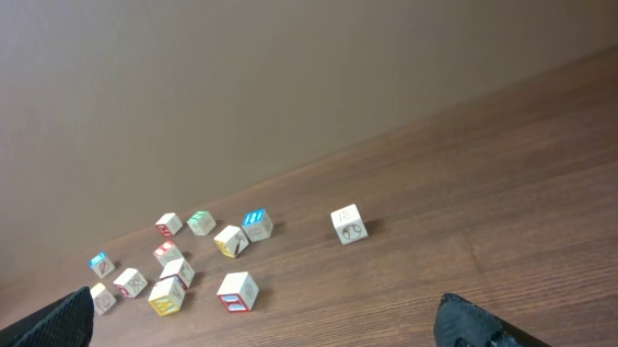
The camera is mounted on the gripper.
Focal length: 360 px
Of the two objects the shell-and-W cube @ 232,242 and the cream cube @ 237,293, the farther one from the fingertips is the shell-and-W cube.
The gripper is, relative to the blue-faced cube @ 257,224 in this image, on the right.
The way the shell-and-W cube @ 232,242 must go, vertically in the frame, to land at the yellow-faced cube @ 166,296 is down.
